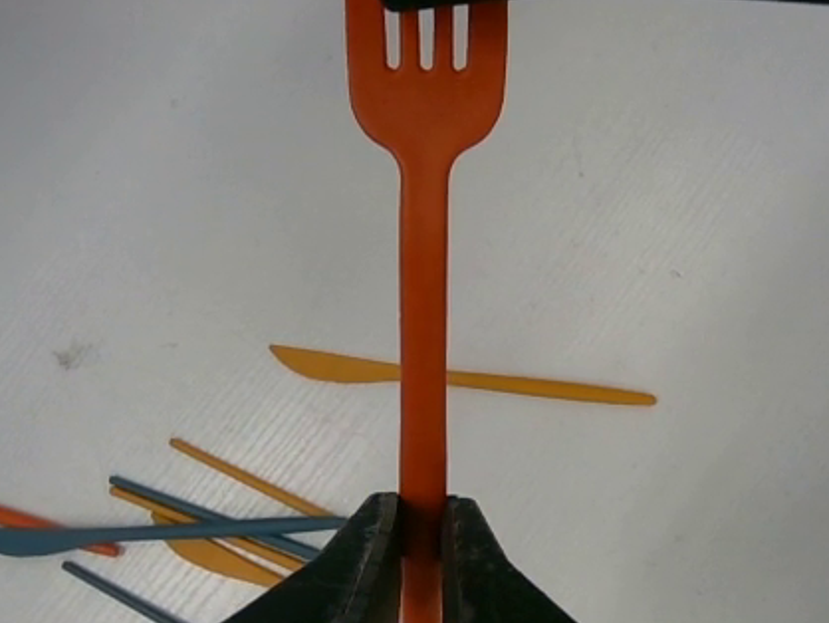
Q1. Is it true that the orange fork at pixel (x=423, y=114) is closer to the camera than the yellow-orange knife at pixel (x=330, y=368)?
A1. yes

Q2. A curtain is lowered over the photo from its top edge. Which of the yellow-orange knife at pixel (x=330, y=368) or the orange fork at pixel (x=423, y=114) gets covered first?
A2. the orange fork

